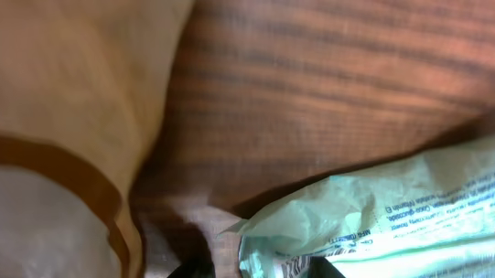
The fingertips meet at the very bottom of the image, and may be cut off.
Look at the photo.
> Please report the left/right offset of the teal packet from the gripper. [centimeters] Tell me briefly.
Just about 5.4 cm right.
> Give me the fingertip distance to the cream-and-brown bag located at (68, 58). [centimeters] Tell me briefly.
My estimate: 7.5 cm.
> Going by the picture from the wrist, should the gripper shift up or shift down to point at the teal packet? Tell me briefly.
Move up in the image.
